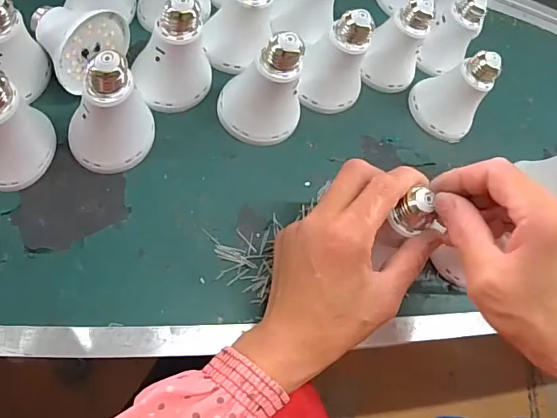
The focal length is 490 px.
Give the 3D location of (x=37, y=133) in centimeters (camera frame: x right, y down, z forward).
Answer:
(-17.5, -5.7, 32.2)

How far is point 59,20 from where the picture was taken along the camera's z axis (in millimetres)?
355

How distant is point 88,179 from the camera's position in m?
0.34

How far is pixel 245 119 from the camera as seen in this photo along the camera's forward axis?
0.37 metres

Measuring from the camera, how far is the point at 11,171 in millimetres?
308

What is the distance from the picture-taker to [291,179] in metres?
0.38

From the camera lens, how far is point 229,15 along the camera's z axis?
0.38m

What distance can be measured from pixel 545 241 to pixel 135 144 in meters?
0.28

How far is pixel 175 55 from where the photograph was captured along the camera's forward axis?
1.104 ft

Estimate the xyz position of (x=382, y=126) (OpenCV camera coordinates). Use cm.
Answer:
(8.9, -7.3, 42.1)

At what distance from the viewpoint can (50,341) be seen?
0.30 meters

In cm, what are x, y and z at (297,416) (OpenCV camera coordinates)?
(1.3, 19.9, 44.6)

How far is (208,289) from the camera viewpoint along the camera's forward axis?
33.2 cm

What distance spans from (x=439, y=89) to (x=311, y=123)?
13.0 centimetres
